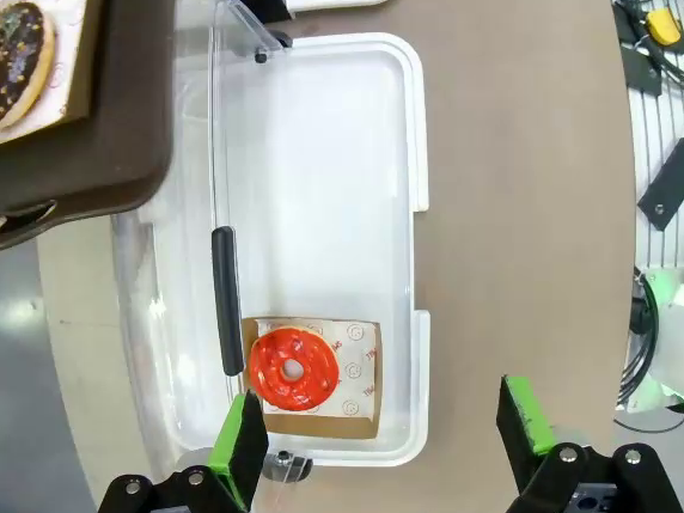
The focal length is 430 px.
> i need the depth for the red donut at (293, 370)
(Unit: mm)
433 millimetres from the camera.
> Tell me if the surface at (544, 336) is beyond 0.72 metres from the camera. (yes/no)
No.
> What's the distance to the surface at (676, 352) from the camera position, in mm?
475 millimetres from the camera.
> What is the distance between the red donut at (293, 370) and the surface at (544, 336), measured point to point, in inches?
I'd say 10.8 inches.
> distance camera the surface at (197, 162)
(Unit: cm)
The surface at (197, 162) sits about 44.6 centimetres away.
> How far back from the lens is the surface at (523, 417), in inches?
Close to 4.3 inches.
